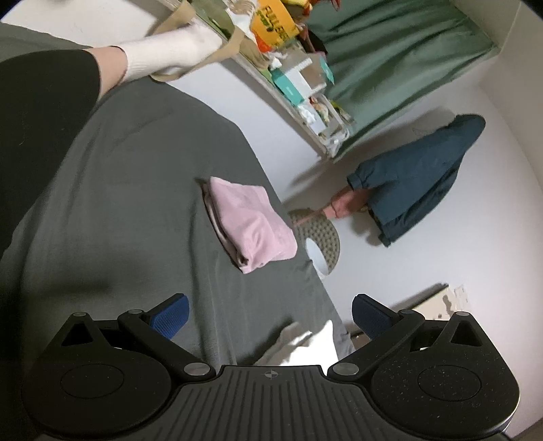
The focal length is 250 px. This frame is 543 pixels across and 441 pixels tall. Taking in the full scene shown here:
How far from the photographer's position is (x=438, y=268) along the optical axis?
1396mm

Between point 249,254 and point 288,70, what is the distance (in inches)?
25.62

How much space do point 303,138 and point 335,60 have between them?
0.624m

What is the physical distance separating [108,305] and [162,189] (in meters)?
0.169

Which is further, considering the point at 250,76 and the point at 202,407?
the point at 250,76

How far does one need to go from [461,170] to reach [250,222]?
1.615 meters

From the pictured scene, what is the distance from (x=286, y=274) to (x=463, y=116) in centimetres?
147.7

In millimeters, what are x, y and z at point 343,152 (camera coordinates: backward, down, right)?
(-1193, -417, 362)

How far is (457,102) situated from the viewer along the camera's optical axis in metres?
1.201

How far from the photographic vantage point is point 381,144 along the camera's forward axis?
140.5cm

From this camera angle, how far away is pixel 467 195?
127.7 cm

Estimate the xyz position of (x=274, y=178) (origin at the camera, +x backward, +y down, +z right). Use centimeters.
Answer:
(-123.9, -28.3, 1.5)

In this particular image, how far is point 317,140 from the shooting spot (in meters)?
1.009

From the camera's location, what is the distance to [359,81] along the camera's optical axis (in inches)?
42.84

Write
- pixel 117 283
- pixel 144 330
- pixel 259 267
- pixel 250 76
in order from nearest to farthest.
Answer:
pixel 144 330 → pixel 117 283 → pixel 259 267 → pixel 250 76

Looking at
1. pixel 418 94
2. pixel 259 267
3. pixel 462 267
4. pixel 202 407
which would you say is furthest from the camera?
pixel 462 267

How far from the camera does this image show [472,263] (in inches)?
50.69

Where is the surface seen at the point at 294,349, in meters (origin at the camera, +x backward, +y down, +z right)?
(-0.307, 0.149, 0.031)

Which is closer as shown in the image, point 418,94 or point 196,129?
point 196,129

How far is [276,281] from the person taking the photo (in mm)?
424

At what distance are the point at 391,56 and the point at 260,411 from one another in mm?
1518

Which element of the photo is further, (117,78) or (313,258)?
(313,258)

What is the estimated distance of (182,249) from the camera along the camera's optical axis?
27.7 cm
